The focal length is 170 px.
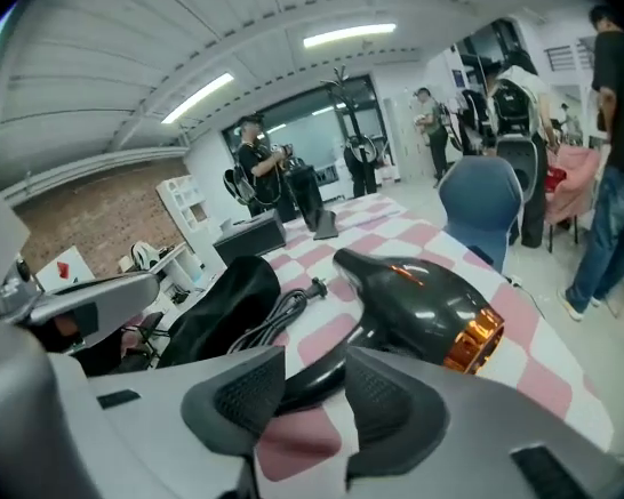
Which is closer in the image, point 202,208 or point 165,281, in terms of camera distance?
point 165,281

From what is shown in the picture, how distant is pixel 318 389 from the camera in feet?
0.39

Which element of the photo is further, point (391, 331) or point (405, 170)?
point (405, 170)

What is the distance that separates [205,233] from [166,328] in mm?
1927

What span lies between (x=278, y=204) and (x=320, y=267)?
56.89 inches

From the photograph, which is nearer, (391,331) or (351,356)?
(351,356)

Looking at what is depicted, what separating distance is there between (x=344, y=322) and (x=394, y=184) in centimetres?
396.0

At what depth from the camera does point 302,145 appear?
11.700ft

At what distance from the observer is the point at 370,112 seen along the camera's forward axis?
3.11 m

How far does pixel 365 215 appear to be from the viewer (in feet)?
1.63

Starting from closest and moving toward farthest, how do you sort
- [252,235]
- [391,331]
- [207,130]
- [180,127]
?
[391,331], [252,235], [180,127], [207,130]

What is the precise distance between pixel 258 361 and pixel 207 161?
15.452 feet

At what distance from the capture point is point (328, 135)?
136.11 inches

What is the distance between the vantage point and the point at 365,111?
122.61 inches

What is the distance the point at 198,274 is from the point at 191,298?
0.56 metres

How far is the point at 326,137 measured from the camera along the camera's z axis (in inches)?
136.79

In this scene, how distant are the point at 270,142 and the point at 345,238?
4.11 m

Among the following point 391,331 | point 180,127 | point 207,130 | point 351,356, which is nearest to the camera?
point 351,356

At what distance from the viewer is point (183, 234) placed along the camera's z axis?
3084mm

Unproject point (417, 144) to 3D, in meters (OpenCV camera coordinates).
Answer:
(2.034, -2.081, 2.812)

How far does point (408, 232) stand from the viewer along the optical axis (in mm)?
340

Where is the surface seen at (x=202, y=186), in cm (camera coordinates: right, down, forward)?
(-261.0, -154.5, 368.8)

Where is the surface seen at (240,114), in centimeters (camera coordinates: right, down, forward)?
(-156.1, -299.6, 317.6)
